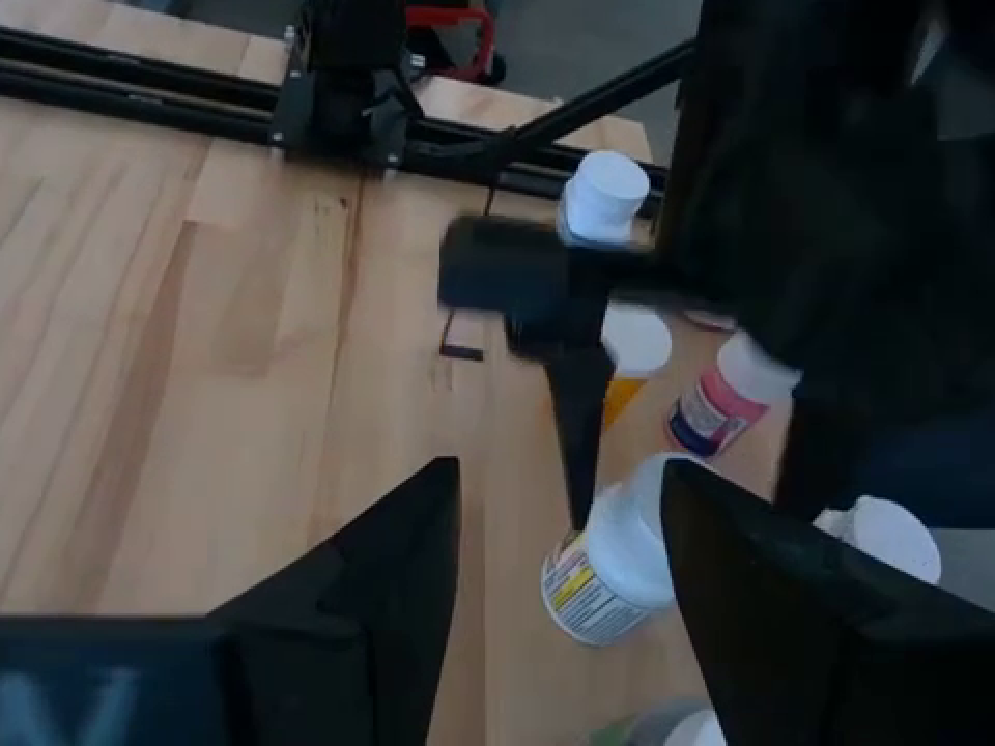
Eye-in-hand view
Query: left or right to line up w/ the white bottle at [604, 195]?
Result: The answer is right.
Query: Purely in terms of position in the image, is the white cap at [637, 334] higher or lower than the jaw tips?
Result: In the image, the white cap at [637, 334] appears higher than the jaw tips.
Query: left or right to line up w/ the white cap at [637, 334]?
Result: The answer is right.
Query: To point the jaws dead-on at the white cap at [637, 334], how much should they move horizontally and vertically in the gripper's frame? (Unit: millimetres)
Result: Move the gripper 51mm to the right and 36mm down.
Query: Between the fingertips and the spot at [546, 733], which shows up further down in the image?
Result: The spot at [546, 733] is further down in the image.
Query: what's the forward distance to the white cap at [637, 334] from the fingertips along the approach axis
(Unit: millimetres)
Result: 218mm ahead.
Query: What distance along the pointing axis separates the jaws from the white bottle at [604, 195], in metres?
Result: Around 0.283m to go.
